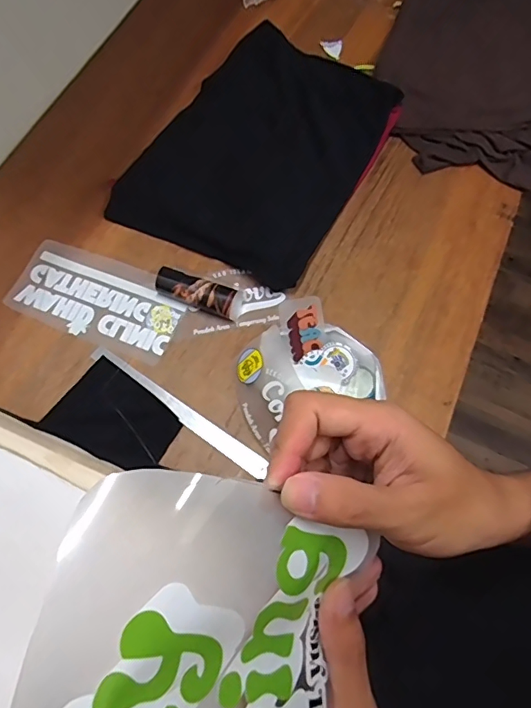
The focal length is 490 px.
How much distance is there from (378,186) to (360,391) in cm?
40.4

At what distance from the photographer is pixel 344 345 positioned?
2.458 ft

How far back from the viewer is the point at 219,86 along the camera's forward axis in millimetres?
896

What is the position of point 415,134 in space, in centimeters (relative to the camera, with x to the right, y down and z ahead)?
(28.4, -41.5, 93.2)

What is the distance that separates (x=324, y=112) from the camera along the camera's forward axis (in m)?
0.914

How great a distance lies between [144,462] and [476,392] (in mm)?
1243

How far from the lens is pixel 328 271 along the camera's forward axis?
0.836m

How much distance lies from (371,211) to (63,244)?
54.2 cm

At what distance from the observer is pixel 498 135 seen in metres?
0.919

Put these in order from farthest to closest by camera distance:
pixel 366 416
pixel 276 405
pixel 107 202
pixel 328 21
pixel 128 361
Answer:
pixel 328 21 → pixel 107 202 → pixel 128 361 → pixel 276 405 → pixel 366 416

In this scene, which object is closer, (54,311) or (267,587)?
(267,587)

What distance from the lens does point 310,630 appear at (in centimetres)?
23.0

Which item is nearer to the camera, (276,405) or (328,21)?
(276,405)

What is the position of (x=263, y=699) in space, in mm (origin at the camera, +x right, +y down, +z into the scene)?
(-1, 140, 200)

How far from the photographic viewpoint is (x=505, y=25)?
3.347 feet

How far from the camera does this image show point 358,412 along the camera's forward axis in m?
0.221

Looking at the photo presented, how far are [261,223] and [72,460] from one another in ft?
1.614

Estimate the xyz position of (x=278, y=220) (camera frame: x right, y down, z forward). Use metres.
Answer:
(0.022, -0.229, 0.848)

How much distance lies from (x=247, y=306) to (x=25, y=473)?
1.356 ft

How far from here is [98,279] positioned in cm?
82.3

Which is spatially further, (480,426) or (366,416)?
(480,426)

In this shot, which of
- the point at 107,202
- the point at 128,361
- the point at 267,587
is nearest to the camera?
the point at 267,587

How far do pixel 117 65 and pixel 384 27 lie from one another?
1.872 feet
